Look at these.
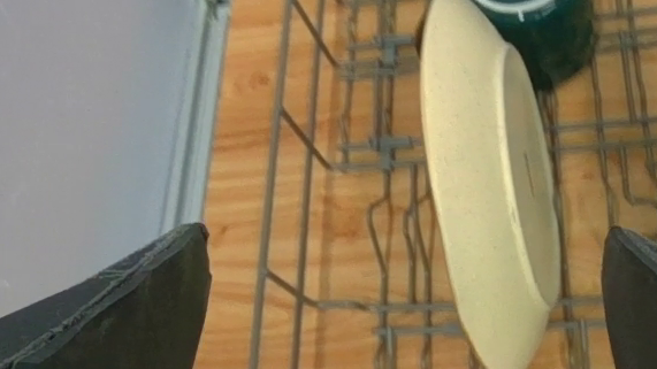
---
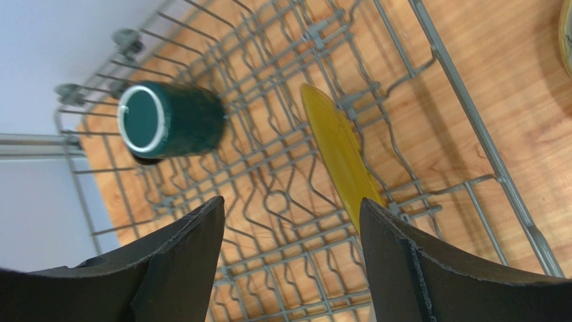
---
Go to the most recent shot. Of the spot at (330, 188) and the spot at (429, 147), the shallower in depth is the spot at (429, 147).
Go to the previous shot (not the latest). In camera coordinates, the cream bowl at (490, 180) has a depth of 309 mm.
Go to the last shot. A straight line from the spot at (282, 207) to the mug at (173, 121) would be 154 mm long.
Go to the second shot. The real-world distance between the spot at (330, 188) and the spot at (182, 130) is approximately 173 mm.
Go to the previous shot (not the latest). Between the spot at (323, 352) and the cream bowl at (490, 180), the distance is 221 mm.
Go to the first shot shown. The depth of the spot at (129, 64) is 586 mm.
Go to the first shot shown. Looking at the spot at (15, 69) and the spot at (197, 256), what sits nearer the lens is the spot at (197, 256).
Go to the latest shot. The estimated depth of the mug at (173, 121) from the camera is 323 mm.
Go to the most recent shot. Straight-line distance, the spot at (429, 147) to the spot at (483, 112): 54 mm.
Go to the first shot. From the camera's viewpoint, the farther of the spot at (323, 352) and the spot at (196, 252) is the spot at (323, 352).
